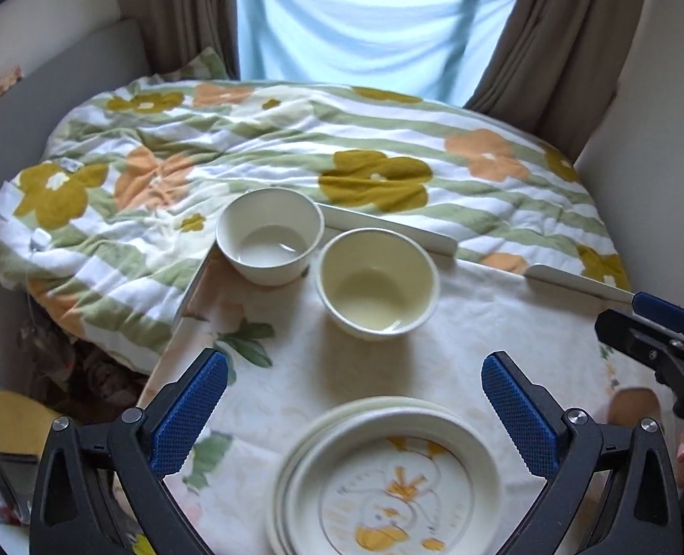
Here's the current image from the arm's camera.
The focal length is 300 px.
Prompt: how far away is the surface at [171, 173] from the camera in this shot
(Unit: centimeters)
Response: 67.6 centimetres

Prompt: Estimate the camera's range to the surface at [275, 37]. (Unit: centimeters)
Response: 101.1 centimetres

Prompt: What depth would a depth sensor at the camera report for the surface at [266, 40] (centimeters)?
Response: 102.3 centimetres

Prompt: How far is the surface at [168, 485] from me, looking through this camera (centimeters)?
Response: 19.1 centimetres

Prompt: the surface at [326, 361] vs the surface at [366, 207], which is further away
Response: The surface at [366, 207]

